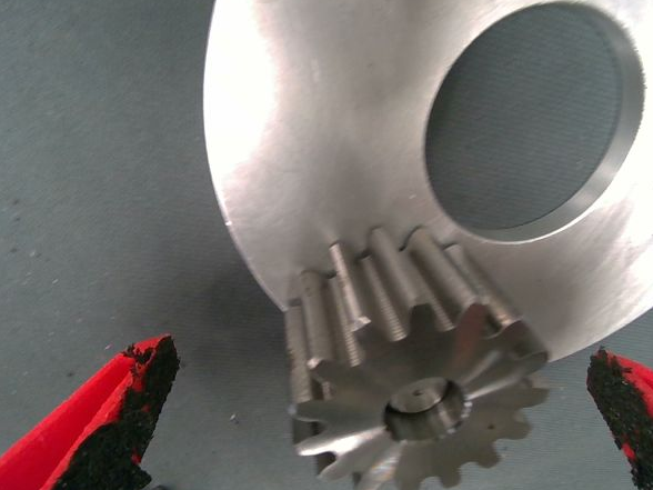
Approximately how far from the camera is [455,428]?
8.6cm

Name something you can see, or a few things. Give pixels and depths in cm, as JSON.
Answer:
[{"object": "larger gear", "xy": [414, 386], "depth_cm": 8.1}, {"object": "plate", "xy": [314, 152], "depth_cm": 8.4}]

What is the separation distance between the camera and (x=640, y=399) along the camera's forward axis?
0.256 feet

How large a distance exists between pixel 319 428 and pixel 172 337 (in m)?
0.047

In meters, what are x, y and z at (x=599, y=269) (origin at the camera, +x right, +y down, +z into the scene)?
(0.070, 0.006, 0.108)

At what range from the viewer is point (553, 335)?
11.6cm

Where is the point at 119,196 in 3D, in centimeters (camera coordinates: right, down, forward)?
(-4.2, -1.0, 9.0)

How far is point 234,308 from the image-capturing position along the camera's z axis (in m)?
0.107

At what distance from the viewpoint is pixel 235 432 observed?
12.8 centimetres

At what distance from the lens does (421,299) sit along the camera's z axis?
7.5 centimetres

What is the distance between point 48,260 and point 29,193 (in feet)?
0.049

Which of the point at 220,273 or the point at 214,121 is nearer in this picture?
the point at 214,121

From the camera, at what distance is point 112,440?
2.82 inches

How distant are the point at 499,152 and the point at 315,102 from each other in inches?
1.77

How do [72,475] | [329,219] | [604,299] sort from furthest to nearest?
[604,299]
[329,219]
[72,475]

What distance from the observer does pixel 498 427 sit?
0.291 ft

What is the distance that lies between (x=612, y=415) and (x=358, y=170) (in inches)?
2.88

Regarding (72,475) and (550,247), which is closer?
(72,475)
